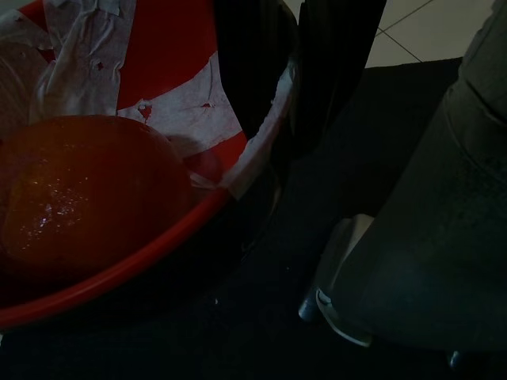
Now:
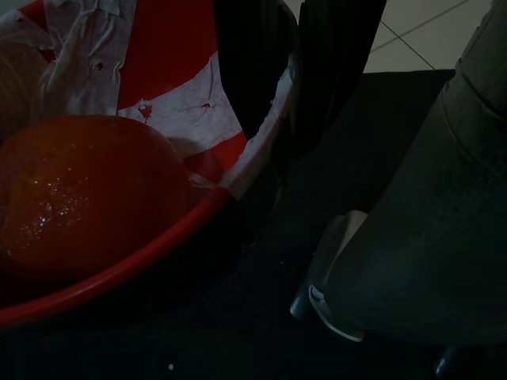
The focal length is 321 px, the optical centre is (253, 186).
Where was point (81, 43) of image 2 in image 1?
moved
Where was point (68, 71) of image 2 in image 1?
moved
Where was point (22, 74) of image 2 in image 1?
moved
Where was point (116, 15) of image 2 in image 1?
moved
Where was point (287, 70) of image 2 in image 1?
on the gripper
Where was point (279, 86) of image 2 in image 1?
on the gripper
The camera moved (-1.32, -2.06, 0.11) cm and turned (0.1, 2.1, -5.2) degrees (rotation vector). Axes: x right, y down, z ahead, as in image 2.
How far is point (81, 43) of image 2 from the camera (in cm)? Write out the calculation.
Same point in image 1: it moved, so can't triangulate
Estimated depth: about 14.2 cm
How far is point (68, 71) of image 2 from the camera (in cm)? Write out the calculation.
Same point in image 1: it moved, so can't triangulate
Estimated depth: about 14.5 cm
